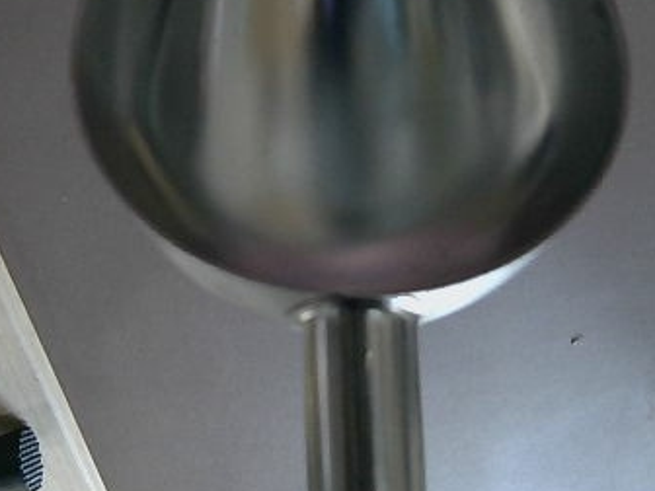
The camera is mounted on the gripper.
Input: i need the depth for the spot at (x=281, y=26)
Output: That's 148 mm.
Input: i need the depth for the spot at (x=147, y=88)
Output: That's 151 mm.
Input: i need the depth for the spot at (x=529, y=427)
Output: That's 534 mm.
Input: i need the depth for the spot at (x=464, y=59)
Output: That's 149 mm.
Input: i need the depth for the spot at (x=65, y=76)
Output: That's 346 mm.
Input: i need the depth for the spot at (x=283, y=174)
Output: That's 142 mm.
